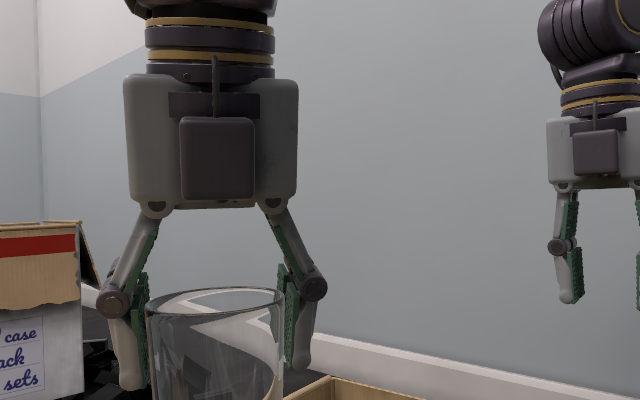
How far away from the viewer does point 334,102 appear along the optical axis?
122.1 cm

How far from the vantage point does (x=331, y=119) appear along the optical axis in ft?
4.03

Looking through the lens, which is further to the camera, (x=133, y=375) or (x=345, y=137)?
(x=345, y=137)

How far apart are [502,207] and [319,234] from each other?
49.5cm

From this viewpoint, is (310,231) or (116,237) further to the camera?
(116,237)

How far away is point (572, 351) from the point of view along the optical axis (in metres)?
0.86

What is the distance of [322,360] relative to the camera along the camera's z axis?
124.8cm

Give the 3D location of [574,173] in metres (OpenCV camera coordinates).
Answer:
(0.210, -0.022, 0.390)

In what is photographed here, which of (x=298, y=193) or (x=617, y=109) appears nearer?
(x=617, y=109)

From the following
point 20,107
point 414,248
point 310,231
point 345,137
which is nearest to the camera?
point 414,248

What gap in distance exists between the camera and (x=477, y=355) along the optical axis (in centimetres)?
97.9

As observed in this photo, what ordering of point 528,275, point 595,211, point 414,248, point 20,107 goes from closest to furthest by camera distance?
point 595,211, point 528,275, point 414,248, point 20,107

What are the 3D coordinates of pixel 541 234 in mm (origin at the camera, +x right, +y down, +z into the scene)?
(418, 65, 890)

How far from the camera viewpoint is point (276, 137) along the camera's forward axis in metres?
0.23

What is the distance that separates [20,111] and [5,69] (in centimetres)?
22.6

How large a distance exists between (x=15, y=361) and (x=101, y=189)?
137.1 cm

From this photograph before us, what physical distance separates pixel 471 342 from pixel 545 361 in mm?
146

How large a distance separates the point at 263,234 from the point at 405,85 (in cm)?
61.6

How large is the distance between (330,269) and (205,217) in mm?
572

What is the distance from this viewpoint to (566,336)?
865 mm

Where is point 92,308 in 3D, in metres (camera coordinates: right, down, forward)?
(-1.058, 0.504, 2.192)

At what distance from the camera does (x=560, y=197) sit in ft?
1.38

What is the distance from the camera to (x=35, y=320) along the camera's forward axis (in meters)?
0.91
